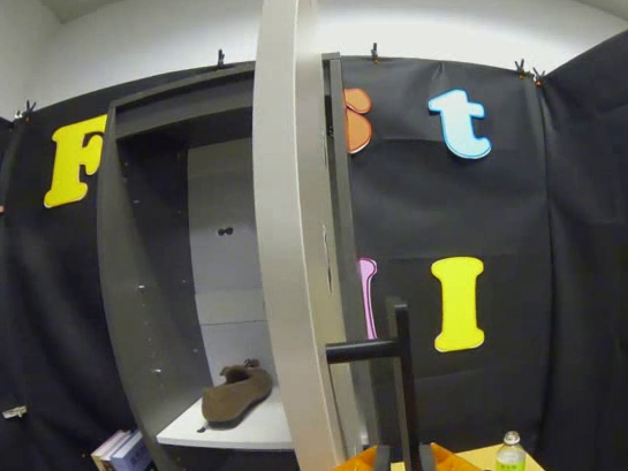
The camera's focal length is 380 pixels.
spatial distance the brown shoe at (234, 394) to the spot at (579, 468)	108.0 centimeters
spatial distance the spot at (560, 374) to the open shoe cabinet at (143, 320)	115.8 centimeters
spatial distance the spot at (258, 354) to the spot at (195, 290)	20.6 centimeters
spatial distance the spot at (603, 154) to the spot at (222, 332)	109.4 centimeters
